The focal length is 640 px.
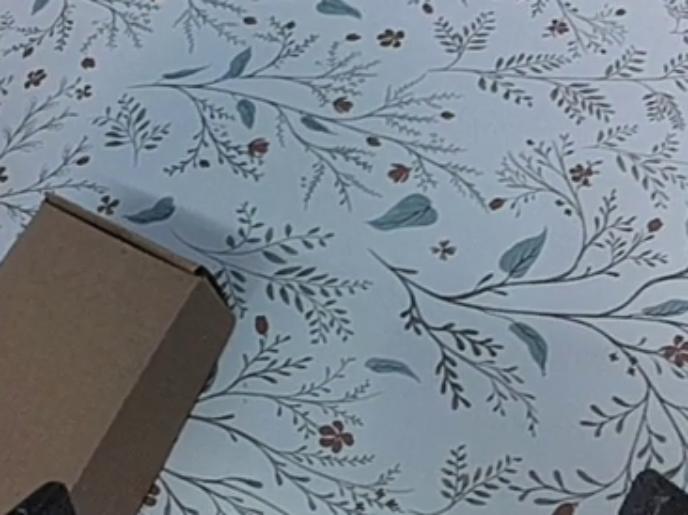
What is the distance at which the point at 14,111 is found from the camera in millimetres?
369

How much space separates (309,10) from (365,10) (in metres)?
0.04

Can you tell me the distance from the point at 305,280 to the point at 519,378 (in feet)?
0.36

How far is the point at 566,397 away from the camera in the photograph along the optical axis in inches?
10.55

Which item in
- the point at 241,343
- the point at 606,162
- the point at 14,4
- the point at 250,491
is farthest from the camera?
the point at 14,4

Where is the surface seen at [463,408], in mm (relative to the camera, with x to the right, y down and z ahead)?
(51, 66, 270)

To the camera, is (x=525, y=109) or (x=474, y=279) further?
(x=525, y=109)

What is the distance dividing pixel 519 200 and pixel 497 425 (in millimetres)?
115

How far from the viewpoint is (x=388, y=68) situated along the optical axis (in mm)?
362

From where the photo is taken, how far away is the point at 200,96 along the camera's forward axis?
14.22 inches

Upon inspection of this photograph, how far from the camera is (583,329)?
28.2 cm

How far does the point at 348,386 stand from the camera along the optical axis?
0.912 feet

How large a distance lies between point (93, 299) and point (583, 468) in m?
0.22

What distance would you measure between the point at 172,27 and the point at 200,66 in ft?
0.15

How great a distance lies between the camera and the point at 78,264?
0.25 metres

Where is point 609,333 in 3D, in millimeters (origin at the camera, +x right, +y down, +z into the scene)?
(123, 37, 279)

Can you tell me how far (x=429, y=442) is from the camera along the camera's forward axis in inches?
10.40

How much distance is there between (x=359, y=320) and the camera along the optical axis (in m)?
0.29

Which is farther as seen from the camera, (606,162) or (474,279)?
(606,162)

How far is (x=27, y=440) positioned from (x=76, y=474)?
25mm

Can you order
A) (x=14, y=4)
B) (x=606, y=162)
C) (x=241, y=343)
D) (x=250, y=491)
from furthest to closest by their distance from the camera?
1. (x=14, y=4)
2. (x=606, y=162)
3. (x=241, y=343)
4. (x=250, y=491)

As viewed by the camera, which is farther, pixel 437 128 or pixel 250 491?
pixel 437 128

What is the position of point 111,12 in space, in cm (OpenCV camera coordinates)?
(-16.4, -16.9, 40.6)
